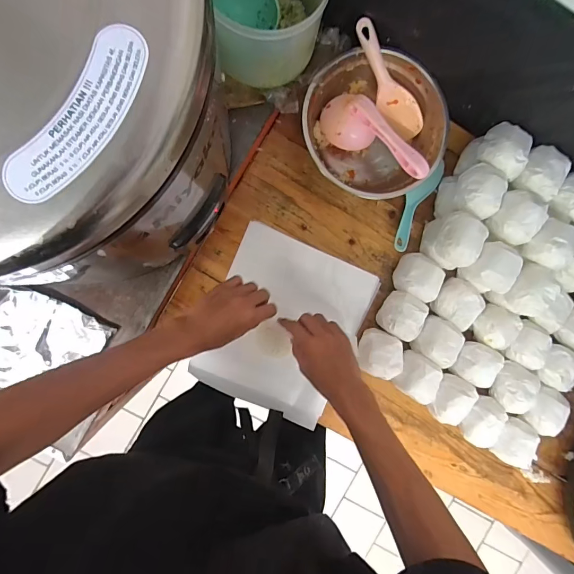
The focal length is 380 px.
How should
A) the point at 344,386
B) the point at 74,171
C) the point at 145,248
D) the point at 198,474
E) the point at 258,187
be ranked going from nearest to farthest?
the point at 74,171
the point at 198,474
the point at 344,386
the point at 145,248
the point at 258,187

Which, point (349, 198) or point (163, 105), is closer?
point (163, 105)

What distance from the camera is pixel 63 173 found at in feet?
0.78

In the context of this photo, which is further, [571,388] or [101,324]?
[571,388]

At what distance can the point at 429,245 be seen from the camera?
2.094 feet

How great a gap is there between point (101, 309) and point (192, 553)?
1.237 feet

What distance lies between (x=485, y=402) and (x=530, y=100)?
0.50 metres

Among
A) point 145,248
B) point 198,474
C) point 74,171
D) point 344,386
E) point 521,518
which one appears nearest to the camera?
point 74,171

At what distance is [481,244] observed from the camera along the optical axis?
599mm

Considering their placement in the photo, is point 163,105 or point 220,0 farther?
point 220,0

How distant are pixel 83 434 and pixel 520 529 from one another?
0.81 metres

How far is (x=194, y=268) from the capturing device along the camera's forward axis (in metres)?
0.65

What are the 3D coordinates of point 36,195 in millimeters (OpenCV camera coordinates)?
(-156, -57, 236)

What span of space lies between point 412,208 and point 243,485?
1.669ft

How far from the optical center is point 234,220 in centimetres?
64.7

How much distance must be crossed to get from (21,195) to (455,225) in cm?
56.4

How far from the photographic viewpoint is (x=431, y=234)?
65.1 cm

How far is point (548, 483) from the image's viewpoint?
0.71 meters

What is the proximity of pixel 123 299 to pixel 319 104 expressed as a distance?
44.3 cm

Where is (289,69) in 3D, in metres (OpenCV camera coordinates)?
(0.003, -0.312, 0.542)

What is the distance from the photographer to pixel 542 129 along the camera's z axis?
58.9 centimetres

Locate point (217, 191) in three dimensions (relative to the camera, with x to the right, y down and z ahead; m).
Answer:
(-0.084, -0.116, 0.458)

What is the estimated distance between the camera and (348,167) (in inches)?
25.95
